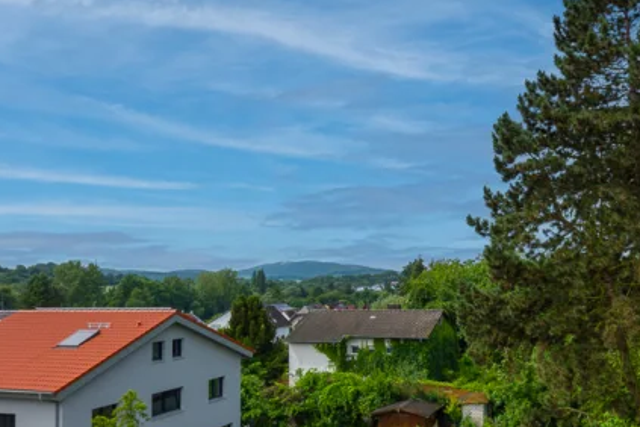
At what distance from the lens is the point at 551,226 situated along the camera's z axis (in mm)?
19067

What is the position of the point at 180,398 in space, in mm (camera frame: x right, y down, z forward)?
(-5577, 7448, 26684)

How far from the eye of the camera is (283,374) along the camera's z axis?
164 ft

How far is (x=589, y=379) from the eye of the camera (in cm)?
1896

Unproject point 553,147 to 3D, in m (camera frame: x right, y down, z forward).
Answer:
(6.58, -1.83, 19.16)

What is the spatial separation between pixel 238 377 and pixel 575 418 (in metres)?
15.4

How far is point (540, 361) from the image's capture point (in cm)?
1939

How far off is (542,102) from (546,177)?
82.7 inches

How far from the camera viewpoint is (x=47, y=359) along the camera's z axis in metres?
22.7

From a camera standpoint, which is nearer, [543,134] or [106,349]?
[543,134]

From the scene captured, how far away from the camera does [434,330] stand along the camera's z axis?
47.3 metres

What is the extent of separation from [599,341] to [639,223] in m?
3.81

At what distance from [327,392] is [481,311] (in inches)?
808

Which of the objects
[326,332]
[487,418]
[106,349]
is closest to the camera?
[106,349]

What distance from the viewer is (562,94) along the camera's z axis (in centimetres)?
1904

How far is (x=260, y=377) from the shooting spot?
44601 millimetres

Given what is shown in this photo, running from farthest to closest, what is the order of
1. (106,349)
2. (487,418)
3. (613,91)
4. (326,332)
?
(326,332) > (487,418) > (106,349) > (613,91)

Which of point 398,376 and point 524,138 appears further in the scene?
point 398,376

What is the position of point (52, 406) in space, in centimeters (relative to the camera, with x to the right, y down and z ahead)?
(-831, 601, 2064)

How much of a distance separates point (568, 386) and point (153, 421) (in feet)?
48.4

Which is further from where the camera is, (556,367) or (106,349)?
(106,349)

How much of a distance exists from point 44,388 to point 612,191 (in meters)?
17.4

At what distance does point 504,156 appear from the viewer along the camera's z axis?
63.8 ft
